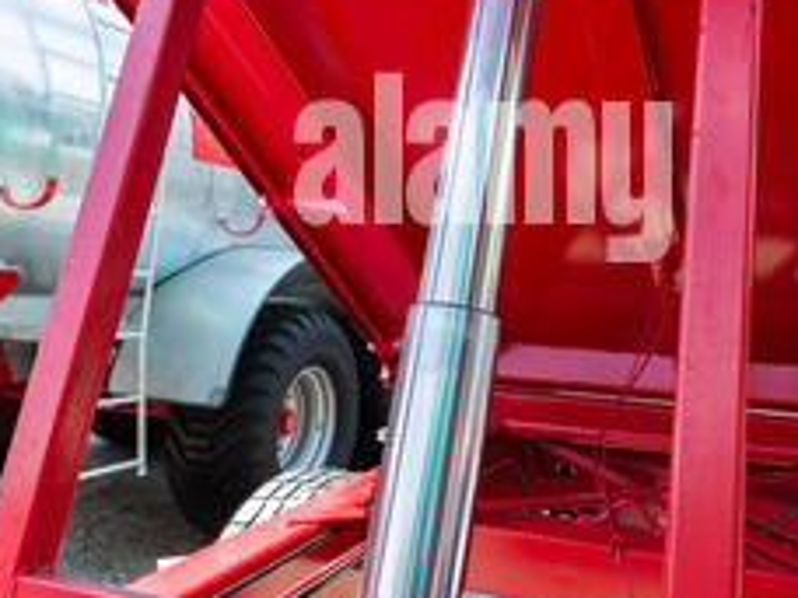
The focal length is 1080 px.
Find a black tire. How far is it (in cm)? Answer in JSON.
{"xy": [257, 410], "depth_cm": 445.7}
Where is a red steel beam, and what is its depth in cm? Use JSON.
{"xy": [715, 285], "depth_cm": 122.9}
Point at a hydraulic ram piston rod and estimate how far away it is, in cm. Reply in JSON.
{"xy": [456, 309], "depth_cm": 153.3}
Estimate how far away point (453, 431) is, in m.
1.471
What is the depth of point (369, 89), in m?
2.862
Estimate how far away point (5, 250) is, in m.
3.926
